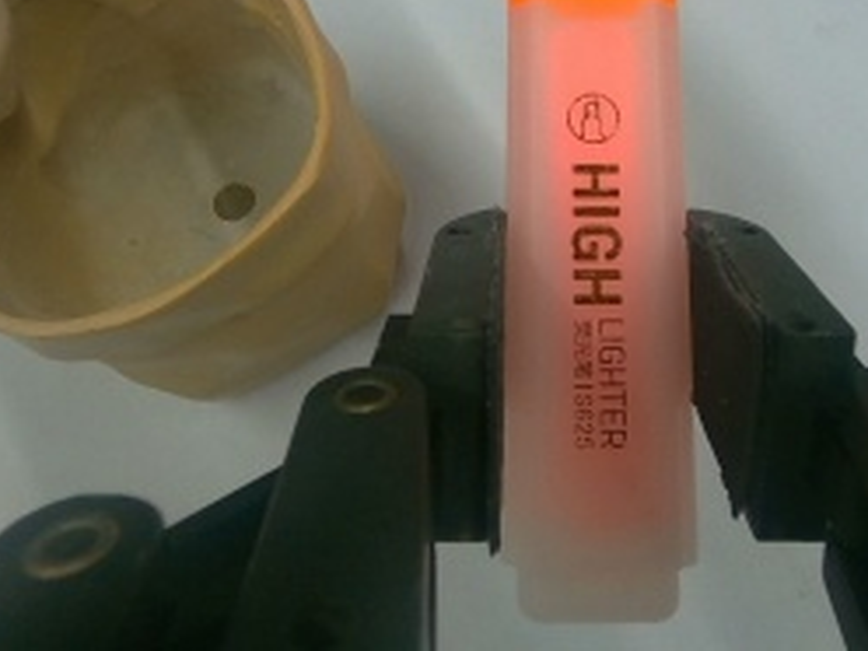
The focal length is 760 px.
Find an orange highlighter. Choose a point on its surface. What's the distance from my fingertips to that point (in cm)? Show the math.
Where the fingertips would meet: pixel (587, 274), depth: about 11.2 cm
Orange highlighter: pixel (596, 414), depth: about 8.3 cm
Ahead = object depth - fingertip depth = 8.3 - 11.2 = -2.9 cm
Right of the fingertips: about -0.1 cm
Down from the fingertips: about 1.4 cm
Straight-line distance = sqrt(ahead^2 + right^2 + down^2) = sqrt((-2.9)^2 + (-0.1)^2 + 1.4^2) = 3.2 cm
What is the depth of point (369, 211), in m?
0.134
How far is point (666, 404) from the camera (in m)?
0.084
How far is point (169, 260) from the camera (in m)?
0.174
